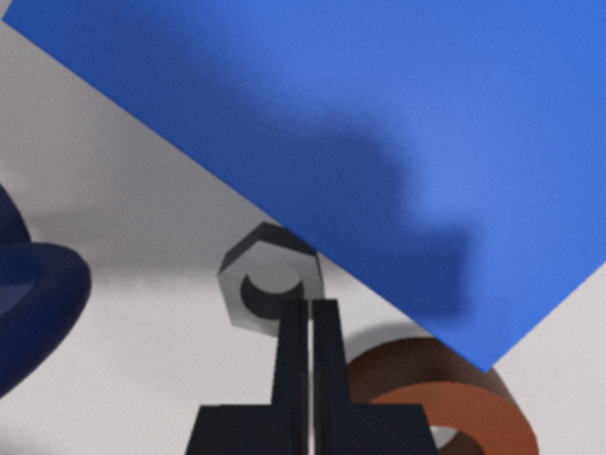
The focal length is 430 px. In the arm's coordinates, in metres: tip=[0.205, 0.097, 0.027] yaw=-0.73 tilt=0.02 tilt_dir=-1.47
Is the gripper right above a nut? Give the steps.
Nut: pixel (256, 301)
Spot straight below the gripper: (309, 317)
Offset right in the picture ≈ -0.015 m
Offset up in the picture ≈ 0.000 m
Picture right, in the arm's axes = (cos(yaw), sin(yaw)) = (cos(-0.73), sin(-0.73)) = (0.745, -0.667)
Picture up, in the arm's axes = (-sin(yaw), cos(yaw)) = (0.667, 0.745)
Move = offset right × picture right + offset up × picture up = -0.015 × (0.745, -0.667) + 0.000 × (0.667, 0.745) = (-0.011, 0.010) m
Goal = tip + move = (0.205, 0.097) + (-0.011, 0.010) = (0.194, 0.107) m
Length of the move = √((-0.011)² + 0.010²) = 0.015 m
Lined up (within 0.02 m)? 0.015 < 0.02, so yes
